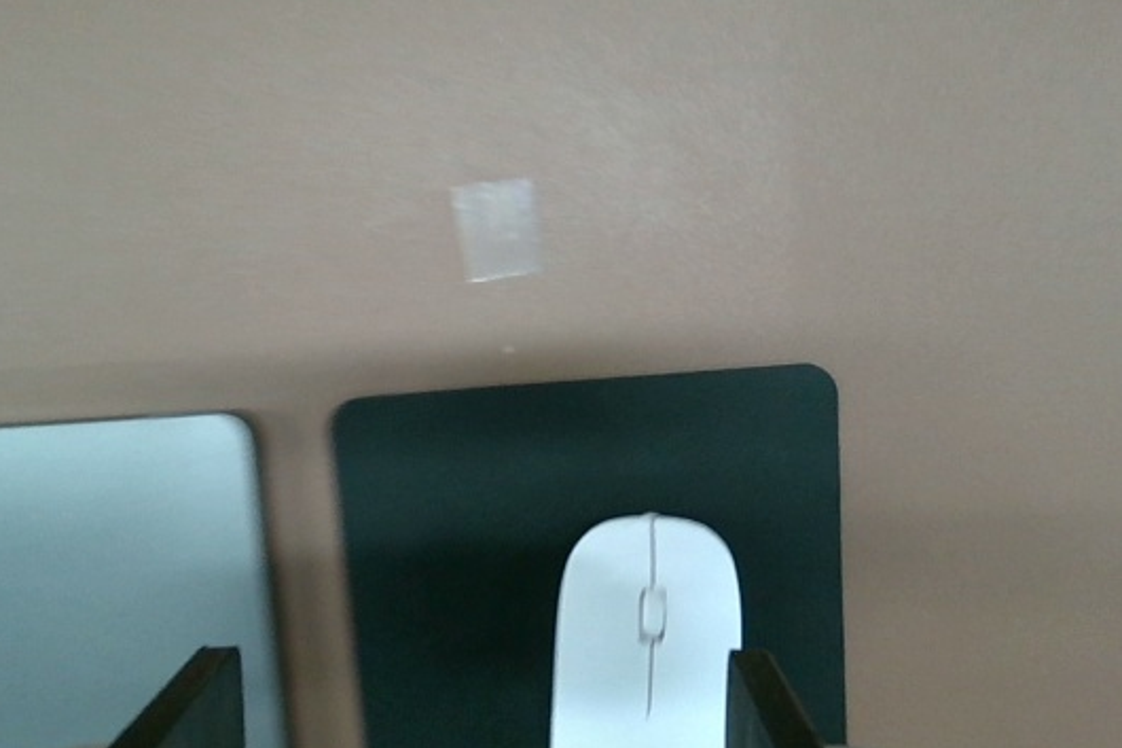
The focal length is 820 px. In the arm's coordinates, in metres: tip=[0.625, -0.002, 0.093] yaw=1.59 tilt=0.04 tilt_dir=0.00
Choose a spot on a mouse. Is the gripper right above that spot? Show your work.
Mouse: at (644, 681)
Spot straight below the gripper: (506, 511)
Error right in the image ≈ 0.044 m
Error up in the image ≈ -0.054 m
Image right, in the arm's axes = (cos(yaw), sin(yaw)) = (cos(1.59), sin(1.59)) = (-0.019, 1.000)
Image up, in the arm's axes = (-sin(yaw), cos(yaw)) = (-1.000, -0.019)
Move = error right × image right + error up × image up = 0.044 × (-0.019, 1.000) + (-0.054) × (-1.000, -0.019) = (0.053, 0.045) m
Target = tip + move = (0.625, -0.002) + (0.053, 0.045) = (0.678, 0.043) m
Length of the move = √(0.053² + 0.045²) = 0.070 m
Lined up (within 0.02 m)? 0.070 ≥ 0.02, so no
